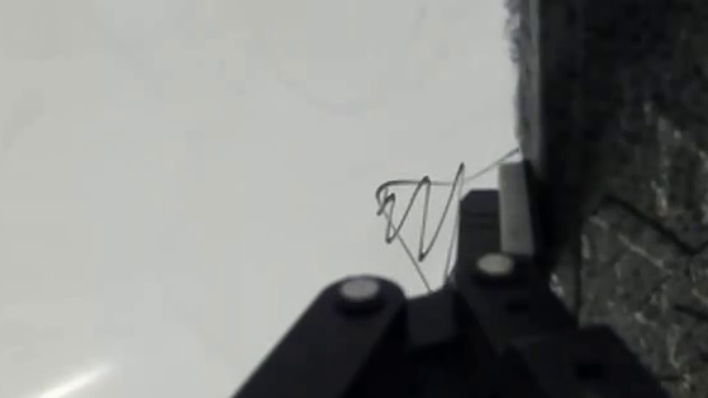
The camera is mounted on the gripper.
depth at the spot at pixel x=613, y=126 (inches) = 5.6
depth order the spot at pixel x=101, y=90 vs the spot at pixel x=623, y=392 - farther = spot at pixel x=101, y=90
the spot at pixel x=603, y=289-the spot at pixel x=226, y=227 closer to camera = spot at pixel x=603, y=289
